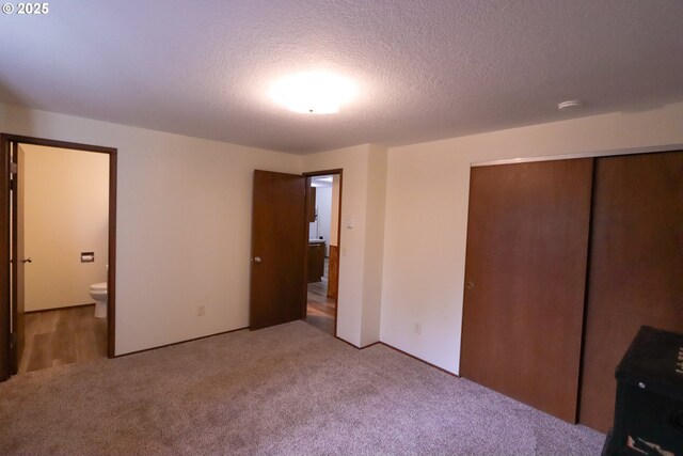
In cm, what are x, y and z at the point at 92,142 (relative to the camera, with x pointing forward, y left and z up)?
(292, 225, 77)

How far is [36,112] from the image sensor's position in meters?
2.69

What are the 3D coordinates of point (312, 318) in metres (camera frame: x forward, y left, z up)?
(4.55, 0.41, -1.28)

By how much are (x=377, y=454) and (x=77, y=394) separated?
2296mm

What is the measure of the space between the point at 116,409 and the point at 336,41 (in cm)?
280

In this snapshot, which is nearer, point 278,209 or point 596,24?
point 596,24

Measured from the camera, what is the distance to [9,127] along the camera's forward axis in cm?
259

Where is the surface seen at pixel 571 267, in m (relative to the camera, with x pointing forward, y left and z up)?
(2.39, -1.70, -0.29)

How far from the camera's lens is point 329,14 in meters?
1.24

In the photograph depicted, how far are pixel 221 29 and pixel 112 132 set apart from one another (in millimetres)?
2323

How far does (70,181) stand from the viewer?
4461mm

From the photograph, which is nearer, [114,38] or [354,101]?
[114,38]

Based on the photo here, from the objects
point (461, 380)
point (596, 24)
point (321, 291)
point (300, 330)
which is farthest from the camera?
point (321, 291)

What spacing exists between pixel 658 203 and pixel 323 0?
238 cm

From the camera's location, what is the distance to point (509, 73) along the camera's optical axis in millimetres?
1680

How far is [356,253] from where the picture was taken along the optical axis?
361 centimetres

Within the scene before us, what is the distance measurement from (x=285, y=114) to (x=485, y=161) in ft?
5.78

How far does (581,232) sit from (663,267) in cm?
48

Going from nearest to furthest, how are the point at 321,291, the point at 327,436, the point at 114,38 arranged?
the point at 114,38 → the point at 327,436 → the point at 321,291

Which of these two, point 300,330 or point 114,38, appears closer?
point 114,38

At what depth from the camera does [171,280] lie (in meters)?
3.45

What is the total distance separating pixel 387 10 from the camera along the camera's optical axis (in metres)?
1.20

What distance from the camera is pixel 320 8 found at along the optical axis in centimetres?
121
